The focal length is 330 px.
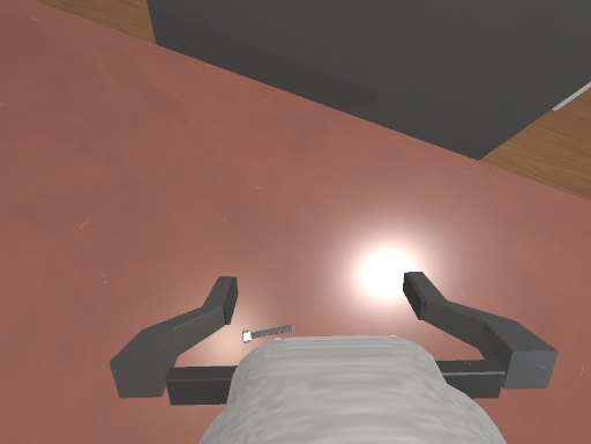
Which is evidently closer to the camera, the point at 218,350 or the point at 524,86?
the point at 218,350

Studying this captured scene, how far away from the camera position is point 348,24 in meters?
0.56

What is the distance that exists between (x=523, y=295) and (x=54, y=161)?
39.6 centimetres

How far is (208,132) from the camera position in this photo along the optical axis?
282 millimetres

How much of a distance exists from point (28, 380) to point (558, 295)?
0.41m

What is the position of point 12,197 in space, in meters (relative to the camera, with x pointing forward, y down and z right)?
(0.233, -0.017, -0.197)

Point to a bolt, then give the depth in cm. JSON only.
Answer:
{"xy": [264, 333], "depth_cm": 23.2}

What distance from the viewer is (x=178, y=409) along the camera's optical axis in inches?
8.31

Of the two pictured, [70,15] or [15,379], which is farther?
[70,15]

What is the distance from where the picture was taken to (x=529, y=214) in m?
0.33

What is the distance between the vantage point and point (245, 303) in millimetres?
241

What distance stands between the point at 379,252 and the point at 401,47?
0.45m

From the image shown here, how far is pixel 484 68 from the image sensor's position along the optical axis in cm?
56.8

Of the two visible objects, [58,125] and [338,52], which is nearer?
[58,125]

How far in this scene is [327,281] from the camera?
260mm

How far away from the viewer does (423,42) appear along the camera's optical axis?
1.810 feet

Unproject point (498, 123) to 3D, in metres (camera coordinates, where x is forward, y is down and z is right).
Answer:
(0.665, -0.196, 0.403)

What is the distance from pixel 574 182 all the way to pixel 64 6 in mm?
2037
